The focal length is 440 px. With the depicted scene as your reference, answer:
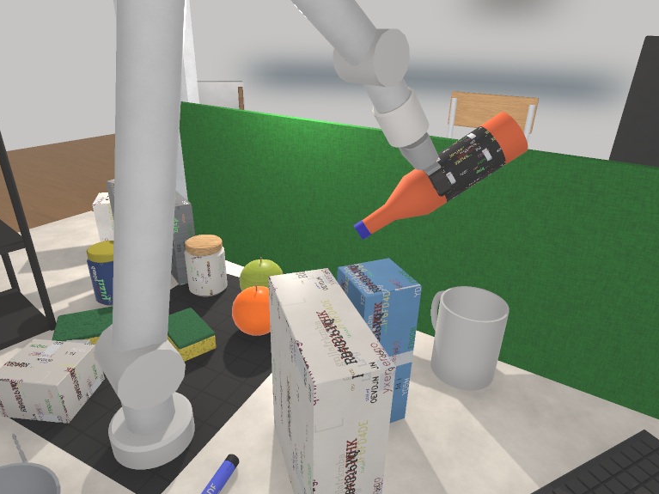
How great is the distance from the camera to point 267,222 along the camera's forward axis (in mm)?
1307

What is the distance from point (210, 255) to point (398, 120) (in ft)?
1.314

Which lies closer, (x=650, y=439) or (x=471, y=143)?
(x=650, y=439)

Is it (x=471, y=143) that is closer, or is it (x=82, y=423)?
(x=82, y=423)

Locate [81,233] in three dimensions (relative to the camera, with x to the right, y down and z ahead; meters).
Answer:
(-0.596, -0.033, 1.057)

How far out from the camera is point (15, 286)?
805 mm

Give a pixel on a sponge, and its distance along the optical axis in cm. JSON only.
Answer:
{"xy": [190, 334], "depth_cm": 66.0}

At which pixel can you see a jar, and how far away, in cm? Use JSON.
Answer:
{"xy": [205, 265], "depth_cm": 78.0}

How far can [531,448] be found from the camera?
526mm

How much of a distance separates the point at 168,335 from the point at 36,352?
6.47 inches

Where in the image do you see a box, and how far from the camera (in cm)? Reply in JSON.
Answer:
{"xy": [47, 381], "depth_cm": 52.4}

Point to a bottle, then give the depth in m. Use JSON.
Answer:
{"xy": [457, 168], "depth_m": 0.688}

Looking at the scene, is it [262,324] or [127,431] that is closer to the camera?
[127,431]

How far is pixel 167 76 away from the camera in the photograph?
1.217ft

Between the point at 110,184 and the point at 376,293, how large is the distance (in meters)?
0.605

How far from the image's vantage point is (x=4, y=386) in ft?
1.729

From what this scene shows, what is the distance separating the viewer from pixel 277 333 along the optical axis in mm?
443

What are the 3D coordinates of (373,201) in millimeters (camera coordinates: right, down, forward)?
(109, -112, 1079)

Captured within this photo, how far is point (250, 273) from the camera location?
2.510 ft

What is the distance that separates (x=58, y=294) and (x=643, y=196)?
1.070m

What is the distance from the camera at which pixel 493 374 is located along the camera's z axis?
2.032 ft
